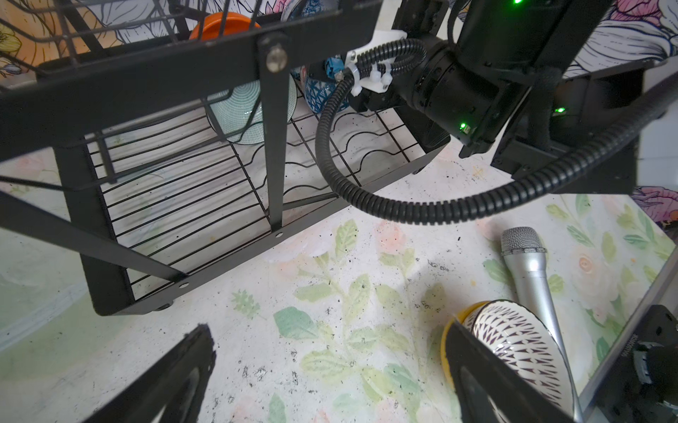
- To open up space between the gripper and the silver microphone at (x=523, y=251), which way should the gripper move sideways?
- Left
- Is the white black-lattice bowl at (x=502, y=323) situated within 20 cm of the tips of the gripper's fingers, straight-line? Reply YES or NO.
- NO
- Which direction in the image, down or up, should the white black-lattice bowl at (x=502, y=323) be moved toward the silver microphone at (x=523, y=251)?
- Up
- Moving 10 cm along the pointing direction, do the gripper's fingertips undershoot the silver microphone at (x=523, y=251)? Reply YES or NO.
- YES
